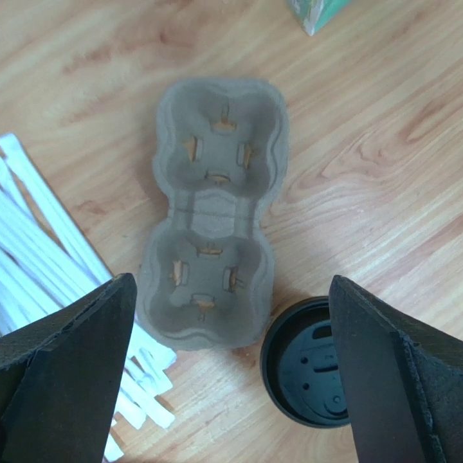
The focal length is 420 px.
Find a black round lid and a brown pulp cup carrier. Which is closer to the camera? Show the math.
Black round lid: at (298, 357), depth ≈ 26.6 cm
Brown pulp cup carrier: at (220, 158), depth ≈ 36.3 cm
Comparison: 26.6 < 36.3
Answer: black round lid
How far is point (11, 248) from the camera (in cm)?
34.5
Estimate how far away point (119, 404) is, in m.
0.355
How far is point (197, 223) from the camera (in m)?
0.322
